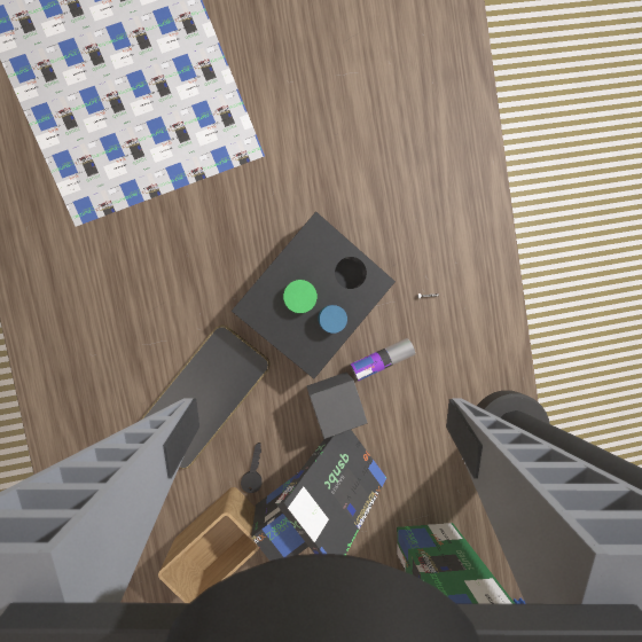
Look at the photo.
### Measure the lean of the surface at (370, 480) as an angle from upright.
about 47 degrees

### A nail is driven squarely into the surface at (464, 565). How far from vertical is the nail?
about 90 degrees

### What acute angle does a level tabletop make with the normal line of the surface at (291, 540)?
about 90 degrees

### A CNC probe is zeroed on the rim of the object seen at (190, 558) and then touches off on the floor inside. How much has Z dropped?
about 5 cm

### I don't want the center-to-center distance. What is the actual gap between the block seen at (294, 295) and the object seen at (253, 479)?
about 10 cm

